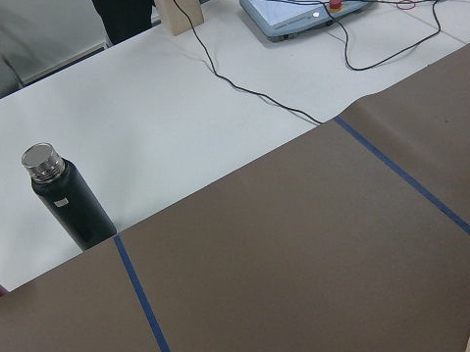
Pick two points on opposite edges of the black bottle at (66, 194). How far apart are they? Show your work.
True span ~ 6.5 cm
Opposite edges: (47, 207), (85, 182)
Apparent span = sqrt((85 - 47)**2 + (207 - 182)**2) = 45 px
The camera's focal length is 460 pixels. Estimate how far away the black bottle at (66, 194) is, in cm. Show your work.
Distance = focal length * true span / apparent span = 460 * 6.5 / 45 = 66.4 cm
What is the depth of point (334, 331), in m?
0.530
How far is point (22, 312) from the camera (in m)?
0.636
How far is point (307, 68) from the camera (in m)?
1.009
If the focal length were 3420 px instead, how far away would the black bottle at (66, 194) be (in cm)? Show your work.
Distance = focal length * true span / apparent span = 3420 * 6.5 / 45 = 494.0 cm
